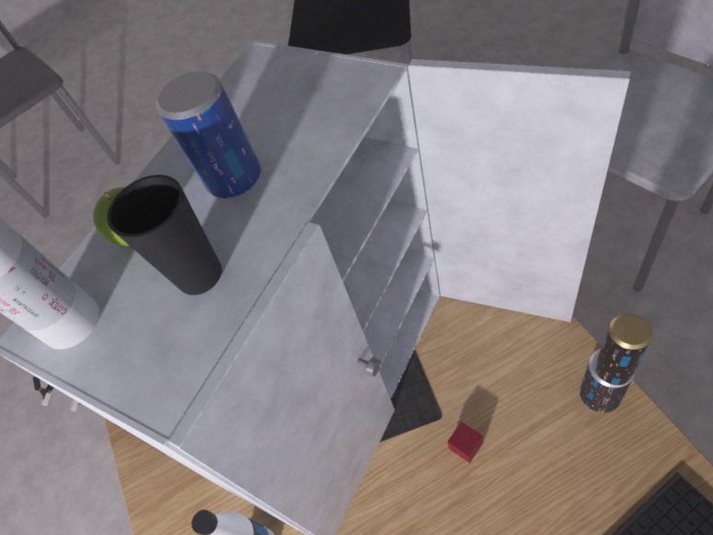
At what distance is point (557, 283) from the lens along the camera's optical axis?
37.70 inches

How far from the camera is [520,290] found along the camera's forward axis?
1016 mm

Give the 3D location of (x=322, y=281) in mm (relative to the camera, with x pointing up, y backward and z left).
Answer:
(-15, -617, 37)

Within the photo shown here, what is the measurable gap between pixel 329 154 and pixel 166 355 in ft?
0.893

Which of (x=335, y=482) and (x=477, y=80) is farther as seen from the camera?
(x=335, y=482)

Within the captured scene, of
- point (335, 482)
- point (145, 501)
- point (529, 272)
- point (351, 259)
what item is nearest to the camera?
point (351, 259)

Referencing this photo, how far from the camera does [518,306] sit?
3.488ft

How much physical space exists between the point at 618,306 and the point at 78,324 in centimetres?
159.1

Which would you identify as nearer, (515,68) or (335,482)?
(515,68)

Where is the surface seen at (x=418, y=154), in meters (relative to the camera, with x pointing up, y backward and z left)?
(0.160, -0.805, -0.089)

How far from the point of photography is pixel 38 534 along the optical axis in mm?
1684

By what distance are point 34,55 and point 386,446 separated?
2.257 meters

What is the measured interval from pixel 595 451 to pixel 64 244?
2177 millimetres

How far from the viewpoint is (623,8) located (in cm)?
247.0

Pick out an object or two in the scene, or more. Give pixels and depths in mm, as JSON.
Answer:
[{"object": "bottle", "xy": [230, 528], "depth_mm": 795}, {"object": "can", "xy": [209, 133], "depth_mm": 541}, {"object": "block", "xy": [465, 442], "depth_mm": 927}]

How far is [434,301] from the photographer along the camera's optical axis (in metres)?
1.124

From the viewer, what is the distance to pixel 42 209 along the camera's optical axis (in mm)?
2424

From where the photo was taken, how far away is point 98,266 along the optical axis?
1.973 ft
